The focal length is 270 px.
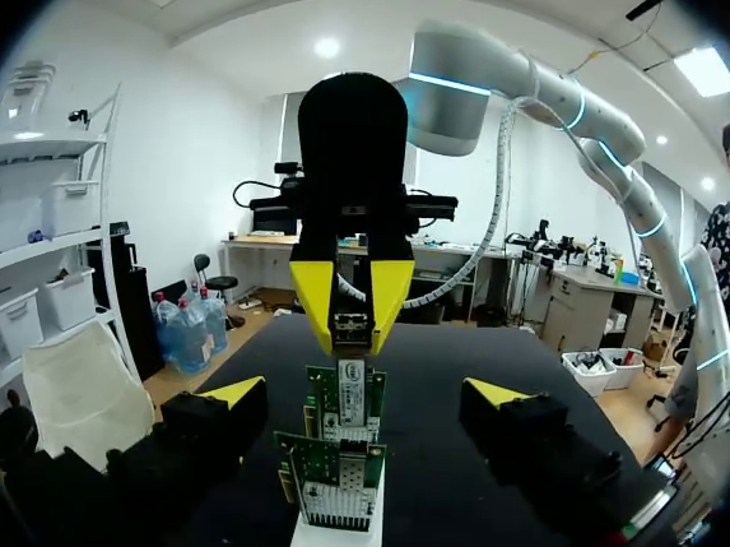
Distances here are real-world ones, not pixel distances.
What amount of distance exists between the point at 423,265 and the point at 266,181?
2.138 meters

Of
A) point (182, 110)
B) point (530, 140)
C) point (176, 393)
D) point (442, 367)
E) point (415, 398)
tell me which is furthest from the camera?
point (530, 140)

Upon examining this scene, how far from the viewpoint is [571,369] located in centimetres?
133.2

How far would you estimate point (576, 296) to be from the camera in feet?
4.711

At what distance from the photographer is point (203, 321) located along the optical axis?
4.994 feet

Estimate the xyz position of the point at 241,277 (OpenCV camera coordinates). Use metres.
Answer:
(-1.449, 0.036, 2.916)

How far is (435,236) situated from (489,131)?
1.455 metres

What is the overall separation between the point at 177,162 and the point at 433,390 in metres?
2.459

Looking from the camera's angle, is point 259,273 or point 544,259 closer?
point 544,259

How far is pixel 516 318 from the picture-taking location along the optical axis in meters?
2.407

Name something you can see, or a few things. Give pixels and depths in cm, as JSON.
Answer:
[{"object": "optical module", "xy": [350, 333], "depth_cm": 11.3}]

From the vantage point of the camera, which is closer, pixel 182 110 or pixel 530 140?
pixel 182 110

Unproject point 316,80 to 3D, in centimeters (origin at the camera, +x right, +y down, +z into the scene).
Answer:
(-54.3, -220.4, 245.3)

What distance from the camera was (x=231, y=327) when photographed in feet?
7.128

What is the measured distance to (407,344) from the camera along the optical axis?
1.831 ft

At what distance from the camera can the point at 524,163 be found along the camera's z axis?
2553 mm

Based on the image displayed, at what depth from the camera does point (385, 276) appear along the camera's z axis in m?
0.141

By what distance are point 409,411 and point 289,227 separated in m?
2.998
